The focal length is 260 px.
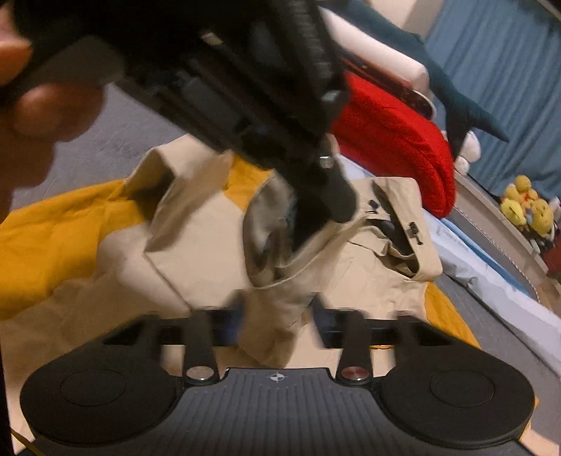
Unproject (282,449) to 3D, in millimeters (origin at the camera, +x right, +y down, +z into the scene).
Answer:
(0, 38, 35)

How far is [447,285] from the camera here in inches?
19.40

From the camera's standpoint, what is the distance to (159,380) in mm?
51

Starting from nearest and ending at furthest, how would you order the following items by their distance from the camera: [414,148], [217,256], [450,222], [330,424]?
[330,424] → [217,256] → [414,148] → [450,222]

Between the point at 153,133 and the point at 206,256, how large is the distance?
1.182ft

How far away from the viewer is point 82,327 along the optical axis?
0.584ft

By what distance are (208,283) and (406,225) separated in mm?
359

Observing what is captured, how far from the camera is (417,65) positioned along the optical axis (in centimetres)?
60.7

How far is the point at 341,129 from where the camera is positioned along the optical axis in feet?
2.249

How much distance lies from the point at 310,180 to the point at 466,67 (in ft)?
6.545

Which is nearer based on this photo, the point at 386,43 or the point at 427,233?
the point at 427,233

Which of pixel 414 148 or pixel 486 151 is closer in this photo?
pixel 414 148

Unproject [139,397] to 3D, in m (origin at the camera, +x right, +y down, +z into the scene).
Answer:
(-0.031, 0.036, 0.044)

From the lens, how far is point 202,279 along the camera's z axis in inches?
10.14

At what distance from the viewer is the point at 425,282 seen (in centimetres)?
38.7

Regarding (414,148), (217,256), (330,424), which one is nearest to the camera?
(330,424)

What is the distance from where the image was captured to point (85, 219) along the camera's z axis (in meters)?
0.246

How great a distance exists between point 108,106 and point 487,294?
106.8 cm

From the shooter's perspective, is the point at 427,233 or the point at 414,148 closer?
the point at 427,233

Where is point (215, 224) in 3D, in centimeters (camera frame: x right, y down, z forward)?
(-8.2, -1.3, 32.4)

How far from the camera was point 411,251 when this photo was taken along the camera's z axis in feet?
1.335

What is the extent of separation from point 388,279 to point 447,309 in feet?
0.488

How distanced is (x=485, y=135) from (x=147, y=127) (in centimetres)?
193.1
